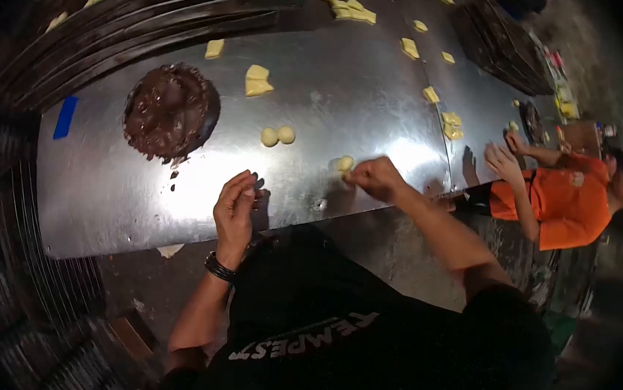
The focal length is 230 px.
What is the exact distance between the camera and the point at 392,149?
19.88 inches

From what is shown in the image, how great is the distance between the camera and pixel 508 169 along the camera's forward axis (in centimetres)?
49.5

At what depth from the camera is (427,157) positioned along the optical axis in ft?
1.745

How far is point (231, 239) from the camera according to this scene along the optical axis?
0.309m

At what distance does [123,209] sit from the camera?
359mm

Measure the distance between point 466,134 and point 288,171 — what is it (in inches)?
22.20

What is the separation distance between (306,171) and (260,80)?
21.8cm

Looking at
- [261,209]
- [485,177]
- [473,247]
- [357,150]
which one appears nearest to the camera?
[473,247]

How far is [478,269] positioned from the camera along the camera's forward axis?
275 millimetres

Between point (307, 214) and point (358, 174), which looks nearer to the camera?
point (358, 174)

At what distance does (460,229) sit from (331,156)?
28.9 centimetres

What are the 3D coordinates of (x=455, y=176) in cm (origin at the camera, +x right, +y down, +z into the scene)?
(41.6, -5.5, 56.2)

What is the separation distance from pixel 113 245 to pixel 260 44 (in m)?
0.569

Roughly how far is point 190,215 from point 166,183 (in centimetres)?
8.2

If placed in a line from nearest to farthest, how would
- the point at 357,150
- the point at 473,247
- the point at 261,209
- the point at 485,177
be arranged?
the point at 473,247 → the point at 261,209 → the point at 357,150 → the point at 485,177

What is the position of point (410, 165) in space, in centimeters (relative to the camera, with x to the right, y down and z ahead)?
(24.2, -7.3, 51.6)

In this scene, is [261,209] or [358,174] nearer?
[358,174]

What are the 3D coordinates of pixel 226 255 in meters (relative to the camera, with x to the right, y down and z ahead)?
(-0.124, 0.088, 0.308)

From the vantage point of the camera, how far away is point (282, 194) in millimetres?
445

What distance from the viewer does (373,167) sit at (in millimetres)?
382

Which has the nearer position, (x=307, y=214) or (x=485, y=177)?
(x=307, y=214)

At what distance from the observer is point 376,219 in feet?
4.419

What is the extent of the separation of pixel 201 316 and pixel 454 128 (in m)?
0.753
